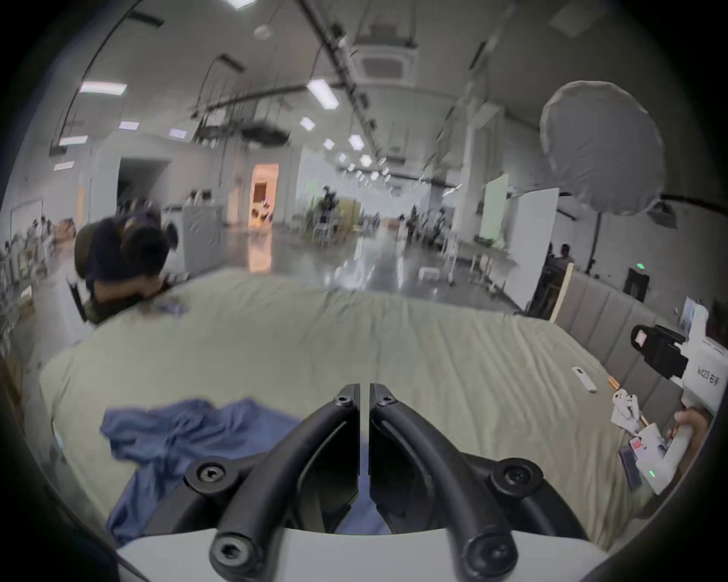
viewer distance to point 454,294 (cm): 271.0
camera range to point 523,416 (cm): 37.6
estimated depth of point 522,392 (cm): 45.4
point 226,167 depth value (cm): 552.0
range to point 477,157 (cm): 442.4
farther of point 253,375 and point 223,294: point 223,294
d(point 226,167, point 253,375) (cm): 804.5
